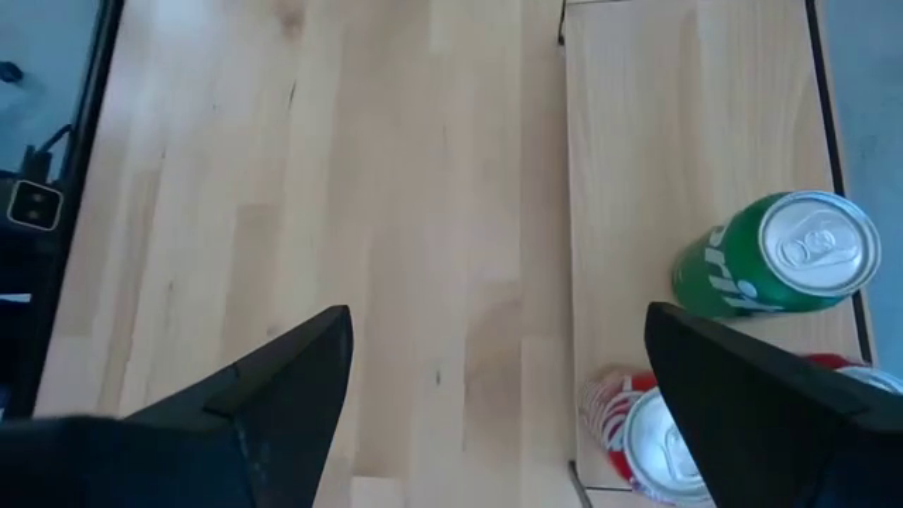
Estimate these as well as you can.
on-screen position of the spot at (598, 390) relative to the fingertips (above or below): below
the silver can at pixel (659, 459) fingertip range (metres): 0.160
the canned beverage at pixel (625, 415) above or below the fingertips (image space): below
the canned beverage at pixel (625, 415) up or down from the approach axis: down
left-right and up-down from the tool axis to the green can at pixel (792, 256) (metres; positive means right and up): [0.161, -0.025]
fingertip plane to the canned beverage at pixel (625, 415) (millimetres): 87
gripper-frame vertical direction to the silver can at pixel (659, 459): down
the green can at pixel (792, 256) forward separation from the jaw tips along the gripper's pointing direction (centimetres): 11.7
